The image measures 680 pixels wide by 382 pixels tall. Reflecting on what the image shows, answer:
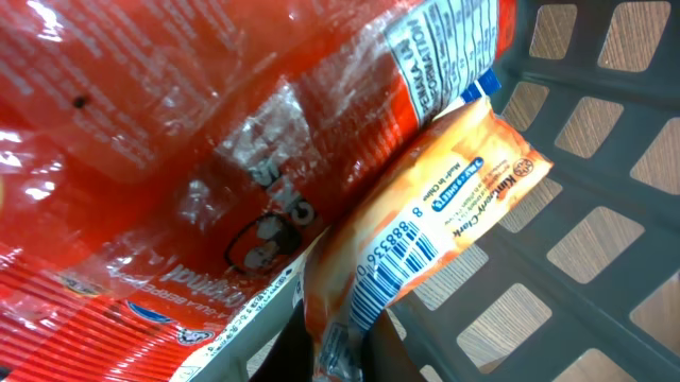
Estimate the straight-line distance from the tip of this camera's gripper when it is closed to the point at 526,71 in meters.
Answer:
0.105

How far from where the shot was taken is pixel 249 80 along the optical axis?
6.3 cm

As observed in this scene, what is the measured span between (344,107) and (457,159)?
0.090 feet

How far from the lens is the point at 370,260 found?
78 mm

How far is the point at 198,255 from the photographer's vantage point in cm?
7.1

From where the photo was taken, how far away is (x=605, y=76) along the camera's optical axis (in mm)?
100

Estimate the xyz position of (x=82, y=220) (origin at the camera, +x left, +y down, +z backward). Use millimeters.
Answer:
(45, 5, -60)

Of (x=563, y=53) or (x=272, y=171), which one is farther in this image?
(x=563, y=53)

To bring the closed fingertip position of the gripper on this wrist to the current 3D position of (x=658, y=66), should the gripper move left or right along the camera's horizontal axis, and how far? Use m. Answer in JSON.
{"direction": "right", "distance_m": 0.083}

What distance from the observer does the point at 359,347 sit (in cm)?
7.6

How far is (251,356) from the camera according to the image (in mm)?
135

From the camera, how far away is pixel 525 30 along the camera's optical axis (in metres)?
0.116

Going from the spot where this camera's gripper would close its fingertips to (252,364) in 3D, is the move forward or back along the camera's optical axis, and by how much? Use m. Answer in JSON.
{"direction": "forward", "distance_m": 0.039}

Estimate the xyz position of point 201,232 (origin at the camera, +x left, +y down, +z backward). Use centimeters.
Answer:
(2.9, 0.9, -7.2)

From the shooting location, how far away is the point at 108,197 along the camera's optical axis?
0.199 ft

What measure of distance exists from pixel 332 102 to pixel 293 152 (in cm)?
1.3

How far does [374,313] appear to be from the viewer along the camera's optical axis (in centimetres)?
7.7

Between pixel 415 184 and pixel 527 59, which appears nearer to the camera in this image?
pixel 415 184

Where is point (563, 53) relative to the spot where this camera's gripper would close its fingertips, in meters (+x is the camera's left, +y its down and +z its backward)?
(-0.072, -0.078, -0.013)

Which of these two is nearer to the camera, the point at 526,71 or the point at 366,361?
the point at 366,361

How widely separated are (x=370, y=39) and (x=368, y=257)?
0.046 meters

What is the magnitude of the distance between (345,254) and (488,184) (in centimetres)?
3.6

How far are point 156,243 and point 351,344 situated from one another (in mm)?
46

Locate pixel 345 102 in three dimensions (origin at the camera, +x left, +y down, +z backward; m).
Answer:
(-0.001, -0.019, -0.074)
